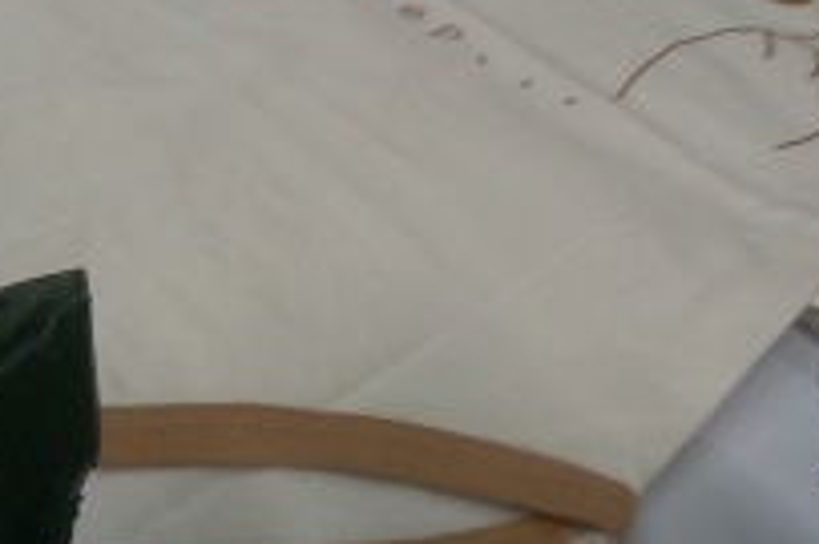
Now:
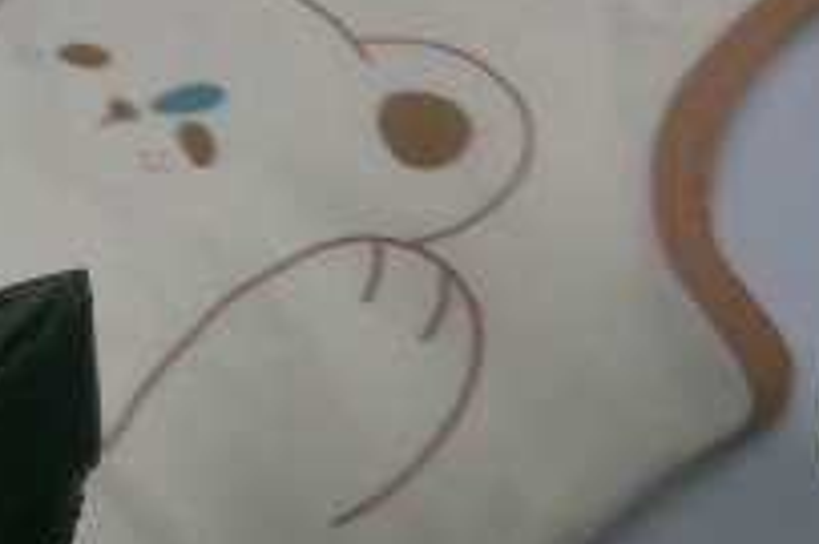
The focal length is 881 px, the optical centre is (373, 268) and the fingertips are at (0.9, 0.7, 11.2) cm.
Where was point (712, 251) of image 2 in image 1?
out of view
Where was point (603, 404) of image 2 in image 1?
out of view
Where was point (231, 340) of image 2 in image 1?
[685, 63]
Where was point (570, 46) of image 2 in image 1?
out of view
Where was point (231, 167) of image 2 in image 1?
out of view
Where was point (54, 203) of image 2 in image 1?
out of view
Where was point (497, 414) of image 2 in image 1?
out of view
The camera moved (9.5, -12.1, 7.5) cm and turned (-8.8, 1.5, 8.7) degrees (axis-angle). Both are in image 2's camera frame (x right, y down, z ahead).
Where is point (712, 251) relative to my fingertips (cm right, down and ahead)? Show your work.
Same point in image 1: out of view, so can't triangulate
Depth ≈ 17.0 cm
Right of the camera = (x - centre x) * depth / focal length = (712 - 373) * 17.0 / 881 = 6.5 cm
Down from the camera = (y - centre y) * depth / focal length = (251 - 268) * 17.0 / 881 = -0.3 cm
From the fingertips = (right, down, depth) - fingertips = (6.5, -0.3, 17.0) - (0.9, 0.7, 11.2) = (5.6, -1.0, 5.8) cm
Between the fingers? no
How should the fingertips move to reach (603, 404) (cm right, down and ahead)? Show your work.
Same point in image 1: out of view, so can't triangulate
Depth ≈ 15.2 cm
Right of the camera = (x - centre x) * depth / focal length = (603 - 373) * 15.2 / 881 = 4.0 cm
Down from the camera = (y - centre y) * depth / focal length = (404 - 268) * 15.2 / 881 = 2.3 cm
From the fingertips = (right, down, depth) - fingertips = (4.0, 2.3, 15.2) - (0.9, 0.7, 11.2) = (3.1, 1.6, 4.0) cm
Between the fingers? no
